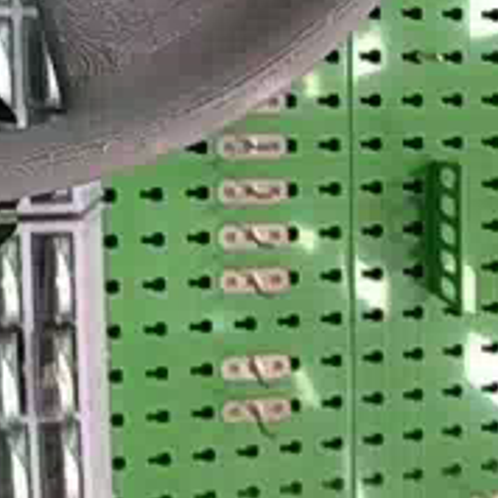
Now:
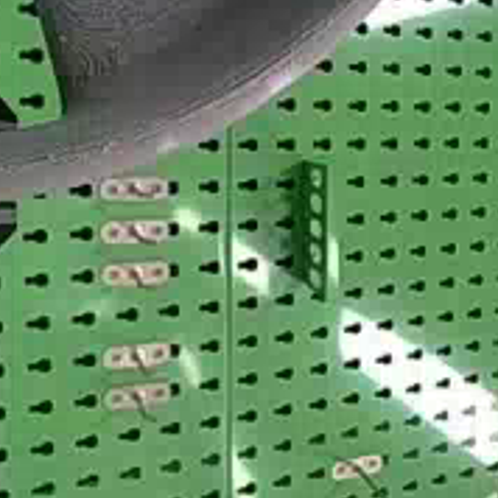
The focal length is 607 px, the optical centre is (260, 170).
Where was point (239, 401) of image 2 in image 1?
[363, 422]
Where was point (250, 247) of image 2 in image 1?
[374, 255]
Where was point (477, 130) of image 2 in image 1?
out of view
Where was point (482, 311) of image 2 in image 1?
out of view
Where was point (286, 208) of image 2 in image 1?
[415, 213]
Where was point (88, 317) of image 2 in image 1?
[205, 325]
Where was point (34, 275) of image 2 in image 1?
[152, 279]
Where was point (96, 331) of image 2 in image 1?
[213, 340]
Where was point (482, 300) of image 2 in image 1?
out of view
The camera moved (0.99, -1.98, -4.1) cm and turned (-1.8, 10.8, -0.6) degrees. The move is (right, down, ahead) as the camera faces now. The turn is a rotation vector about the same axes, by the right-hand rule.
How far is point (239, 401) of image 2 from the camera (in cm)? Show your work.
Same point in image 1: (363, 422)
Lens distortion: small
With the camera's turn undone = (363, 422) rotated by (1.8, -10.8, 0.6) degrees = (245, 397)
Parallax in x = 245 - 239 = 6 px, too small to triangulate
Depth by eye ~ 75.3 cm
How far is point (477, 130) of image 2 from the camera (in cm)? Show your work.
Same point in image 1: out of view, so can't triangulate
Depth by eye ~ 83.8 cm
